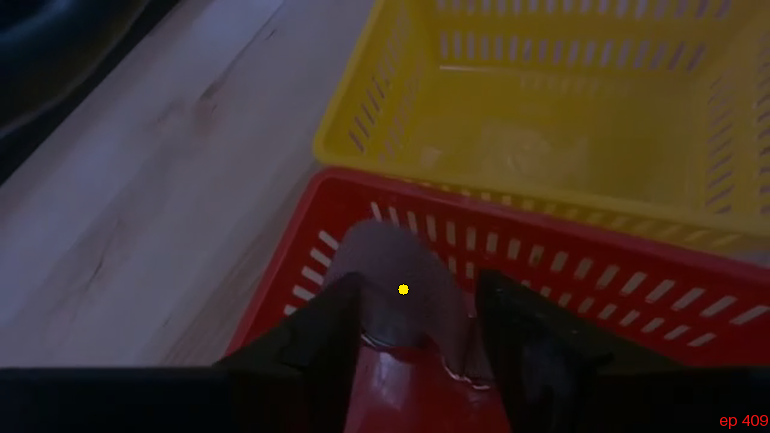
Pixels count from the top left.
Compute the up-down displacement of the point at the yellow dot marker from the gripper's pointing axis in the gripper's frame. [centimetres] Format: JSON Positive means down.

{"down_cm": 0.2}

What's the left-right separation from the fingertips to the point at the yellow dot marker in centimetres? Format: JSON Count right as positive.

{"right_cm": -0.5}

